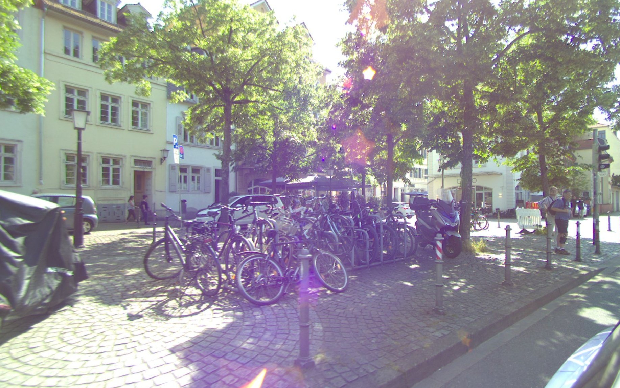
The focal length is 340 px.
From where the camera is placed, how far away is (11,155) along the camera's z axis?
16112 mm

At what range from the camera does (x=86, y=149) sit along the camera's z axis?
18.4 metres

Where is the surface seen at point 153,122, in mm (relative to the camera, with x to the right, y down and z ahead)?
(-9972, -4363, 21273)

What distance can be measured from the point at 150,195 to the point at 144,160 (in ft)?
7.23

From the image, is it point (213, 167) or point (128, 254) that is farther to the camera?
point (213, 167)

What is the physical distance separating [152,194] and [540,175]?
68.2 feet

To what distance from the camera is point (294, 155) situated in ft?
60.2

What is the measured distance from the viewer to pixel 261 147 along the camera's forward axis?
68.5 feet

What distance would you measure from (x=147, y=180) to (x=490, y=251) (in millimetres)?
20010

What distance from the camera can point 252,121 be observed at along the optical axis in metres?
11.7

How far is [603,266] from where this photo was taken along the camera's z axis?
6.92m

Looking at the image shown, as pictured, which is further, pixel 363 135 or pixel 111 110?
pixel 111 110

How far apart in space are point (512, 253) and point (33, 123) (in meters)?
21.0

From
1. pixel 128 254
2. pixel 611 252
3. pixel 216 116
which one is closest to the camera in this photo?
pixel 128 254

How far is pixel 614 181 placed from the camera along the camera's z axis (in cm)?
4577

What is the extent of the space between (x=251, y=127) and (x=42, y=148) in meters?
12.6

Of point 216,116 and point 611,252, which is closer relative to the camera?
point 611,252

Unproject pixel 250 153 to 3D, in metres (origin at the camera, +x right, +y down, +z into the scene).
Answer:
(-3.43, -2.24, 19.37)

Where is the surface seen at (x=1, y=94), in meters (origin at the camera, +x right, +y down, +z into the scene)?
(-7.75, -2.41, 8.40)

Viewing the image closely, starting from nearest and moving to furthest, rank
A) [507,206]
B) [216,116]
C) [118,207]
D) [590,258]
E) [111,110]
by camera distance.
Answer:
[590,258], [216,116], [118,207], [111,110], [507,206]

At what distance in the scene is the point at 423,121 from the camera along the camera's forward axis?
38.2 ft

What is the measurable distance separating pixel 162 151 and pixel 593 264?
21.0m

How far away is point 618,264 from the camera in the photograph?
24.3 feet
